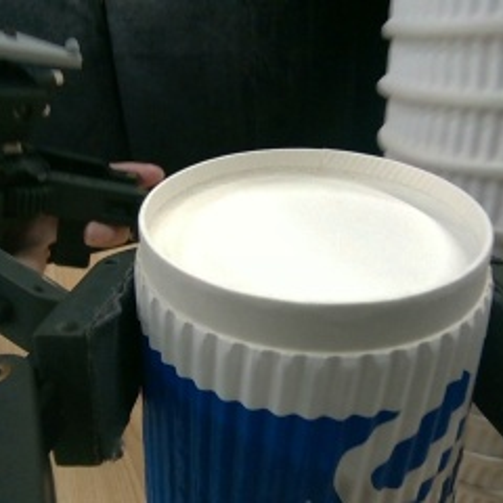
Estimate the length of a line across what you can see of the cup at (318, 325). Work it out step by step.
True size ≈ 5.3 cm
Edge pixels: (143, 325), (485, 325)
Apparent size = 485 − 143 = 342 px
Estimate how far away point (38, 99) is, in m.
0.209
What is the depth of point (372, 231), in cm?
8.0
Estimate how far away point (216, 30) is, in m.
1.165
